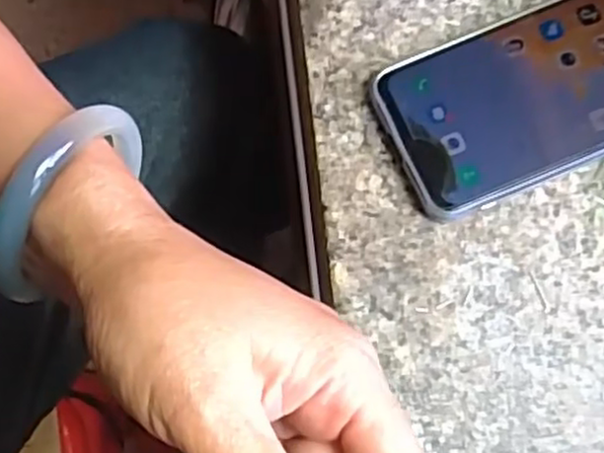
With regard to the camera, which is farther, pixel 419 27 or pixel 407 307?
pixel 419 27

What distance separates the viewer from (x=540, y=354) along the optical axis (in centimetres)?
30.4

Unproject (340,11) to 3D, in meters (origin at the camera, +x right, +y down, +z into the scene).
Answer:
(0.018, -0.100, 0.348)

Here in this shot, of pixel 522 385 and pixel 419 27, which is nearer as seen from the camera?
pixel 522 385

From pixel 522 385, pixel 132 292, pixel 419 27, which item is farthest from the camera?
pixel 419 27

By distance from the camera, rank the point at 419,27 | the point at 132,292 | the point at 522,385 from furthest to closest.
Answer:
the point at 419,27, the point at 522,385, the point at 132,292

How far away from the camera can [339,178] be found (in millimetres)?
318

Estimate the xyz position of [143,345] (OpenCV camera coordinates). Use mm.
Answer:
(-40, 30, 176)

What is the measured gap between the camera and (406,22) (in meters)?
0.352

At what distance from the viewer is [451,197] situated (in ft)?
1.012

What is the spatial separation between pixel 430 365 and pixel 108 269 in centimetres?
15.7

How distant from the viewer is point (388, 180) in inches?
12.66

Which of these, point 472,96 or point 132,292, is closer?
point 132,292

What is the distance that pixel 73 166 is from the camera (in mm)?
207

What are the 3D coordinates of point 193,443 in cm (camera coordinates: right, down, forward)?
(-2.7, 5.3, 17.1)

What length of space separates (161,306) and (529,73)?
21.8 cm

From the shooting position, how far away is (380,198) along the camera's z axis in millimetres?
317

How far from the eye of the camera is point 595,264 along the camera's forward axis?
1.058ft

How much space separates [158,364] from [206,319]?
0.017m

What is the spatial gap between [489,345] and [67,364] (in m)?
0.314

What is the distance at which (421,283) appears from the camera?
0.307 metres

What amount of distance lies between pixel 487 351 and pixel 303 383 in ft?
0.453

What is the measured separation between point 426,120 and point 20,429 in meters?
0.329
